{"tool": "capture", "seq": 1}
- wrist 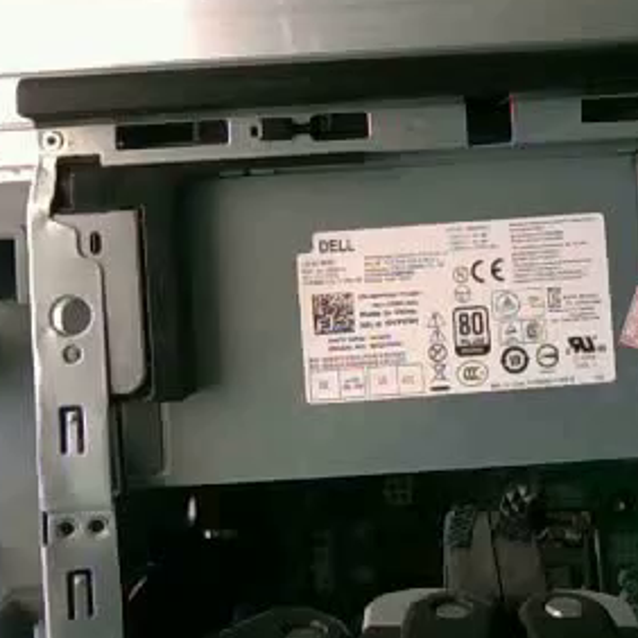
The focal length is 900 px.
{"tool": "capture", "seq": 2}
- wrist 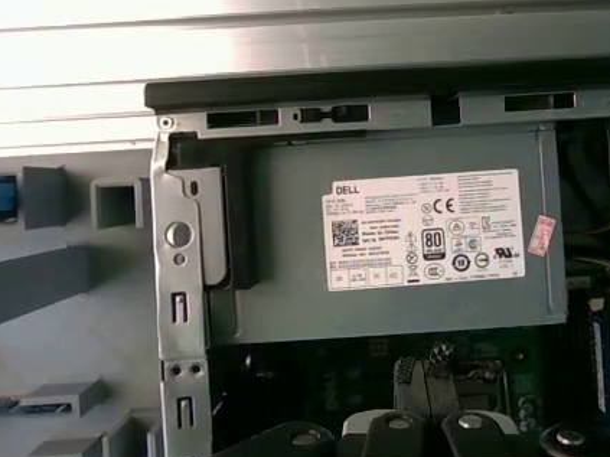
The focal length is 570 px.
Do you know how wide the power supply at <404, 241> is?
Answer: 3.1in
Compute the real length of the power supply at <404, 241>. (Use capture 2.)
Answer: 4.7in
